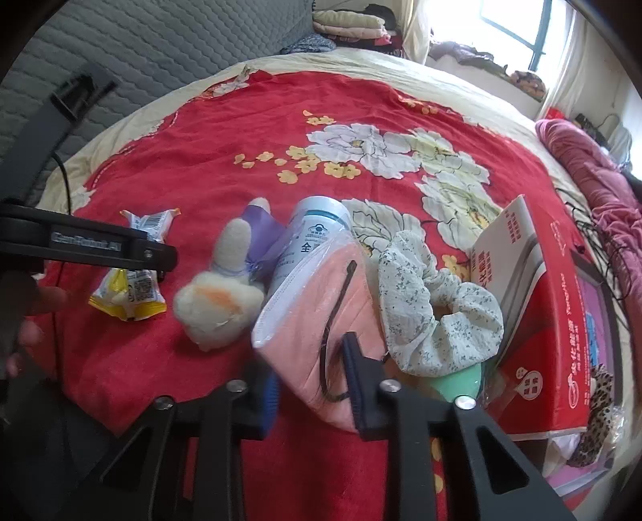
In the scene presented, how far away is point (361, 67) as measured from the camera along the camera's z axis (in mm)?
676

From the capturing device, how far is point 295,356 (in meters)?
0.10

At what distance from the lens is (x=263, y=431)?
6.5 cm

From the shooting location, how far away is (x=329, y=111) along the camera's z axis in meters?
0.37

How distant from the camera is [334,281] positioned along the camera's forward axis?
0.12 metres

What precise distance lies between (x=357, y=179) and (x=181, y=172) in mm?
211

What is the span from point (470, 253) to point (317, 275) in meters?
0.18

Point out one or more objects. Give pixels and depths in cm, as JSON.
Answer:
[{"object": "leaning scrunchie", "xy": [437, 313], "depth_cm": 14.7}, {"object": "bagged mask", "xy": [321, 317], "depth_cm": 11.1}]

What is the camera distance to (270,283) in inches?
5.78

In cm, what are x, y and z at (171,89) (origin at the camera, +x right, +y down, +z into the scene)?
(-43.6, -55.7, 49.2)

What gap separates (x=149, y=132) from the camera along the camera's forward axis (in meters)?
0.33

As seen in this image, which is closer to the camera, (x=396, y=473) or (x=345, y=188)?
(x=396, y=473)

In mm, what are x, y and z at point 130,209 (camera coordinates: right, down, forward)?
(-207, -72, 212)

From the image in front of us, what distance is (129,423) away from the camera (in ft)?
0.33

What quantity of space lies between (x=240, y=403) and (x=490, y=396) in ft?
0.46

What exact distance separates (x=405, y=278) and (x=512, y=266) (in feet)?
0.28

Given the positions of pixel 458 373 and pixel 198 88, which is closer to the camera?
pixel 458 373

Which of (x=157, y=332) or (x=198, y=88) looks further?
(x=198, y=88)
